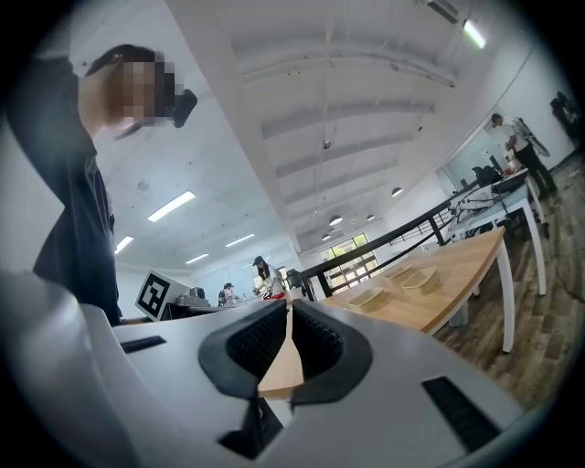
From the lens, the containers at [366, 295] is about 24 in away.
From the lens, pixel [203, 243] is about 206 in away.
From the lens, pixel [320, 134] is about 119 in away.
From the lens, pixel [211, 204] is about 146 in away.
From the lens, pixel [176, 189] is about 106 in away.
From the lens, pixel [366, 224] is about 298 in away.
